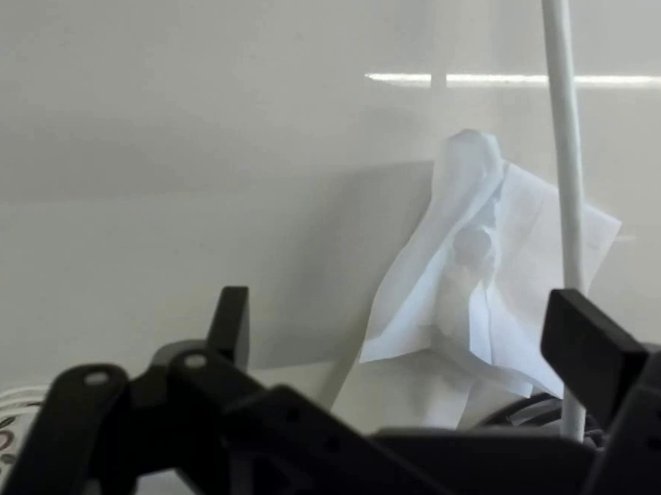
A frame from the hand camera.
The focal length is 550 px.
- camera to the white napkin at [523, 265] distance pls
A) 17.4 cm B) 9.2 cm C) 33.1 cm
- C
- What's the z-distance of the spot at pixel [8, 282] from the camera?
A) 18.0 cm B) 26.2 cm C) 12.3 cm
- B
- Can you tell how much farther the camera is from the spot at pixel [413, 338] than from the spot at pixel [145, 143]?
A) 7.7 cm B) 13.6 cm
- A
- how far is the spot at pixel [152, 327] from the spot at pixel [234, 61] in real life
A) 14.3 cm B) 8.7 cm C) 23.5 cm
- A
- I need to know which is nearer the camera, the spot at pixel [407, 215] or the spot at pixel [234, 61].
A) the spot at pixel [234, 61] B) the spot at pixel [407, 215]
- A
